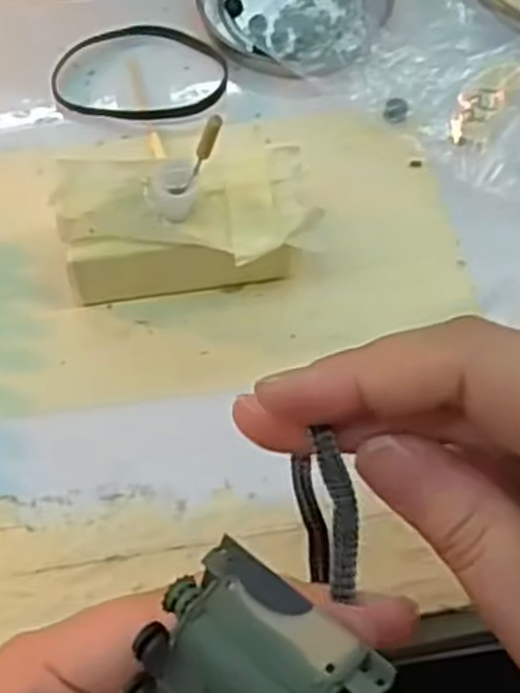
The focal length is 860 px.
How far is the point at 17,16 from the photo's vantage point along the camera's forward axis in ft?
1.173

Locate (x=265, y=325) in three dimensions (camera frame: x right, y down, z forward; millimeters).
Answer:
(1, -7, 306)

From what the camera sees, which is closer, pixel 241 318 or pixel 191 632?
pixel 191 632

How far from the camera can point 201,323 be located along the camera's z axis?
30.5 cm

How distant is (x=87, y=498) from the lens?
0.276m

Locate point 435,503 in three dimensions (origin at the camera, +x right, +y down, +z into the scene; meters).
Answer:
(0.036, 0.032, 0.183)

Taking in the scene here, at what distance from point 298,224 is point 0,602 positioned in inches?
6.01

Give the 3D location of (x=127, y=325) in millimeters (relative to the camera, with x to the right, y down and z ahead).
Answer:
(-47, -8, 303)

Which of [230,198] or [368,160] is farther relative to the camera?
[368,160]

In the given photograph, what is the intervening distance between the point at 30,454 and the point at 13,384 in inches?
1.04

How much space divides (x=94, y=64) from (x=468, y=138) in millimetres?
151

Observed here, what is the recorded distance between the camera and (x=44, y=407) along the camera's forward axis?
0.948 ft

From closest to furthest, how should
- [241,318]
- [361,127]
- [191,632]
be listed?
[191,632], [241,318], [361,127]

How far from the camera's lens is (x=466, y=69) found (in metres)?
0.346

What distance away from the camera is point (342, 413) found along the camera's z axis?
6.95 inches

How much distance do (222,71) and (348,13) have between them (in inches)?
2.25

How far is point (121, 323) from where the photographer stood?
0.303m

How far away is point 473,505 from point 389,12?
0.246 m

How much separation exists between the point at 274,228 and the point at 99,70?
0.122 meters

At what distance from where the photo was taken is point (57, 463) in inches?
11.06

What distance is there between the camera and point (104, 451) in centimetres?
28.4

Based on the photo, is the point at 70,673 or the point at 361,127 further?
the point at 361,127

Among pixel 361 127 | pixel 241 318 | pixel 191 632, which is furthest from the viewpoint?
pixel 361 127
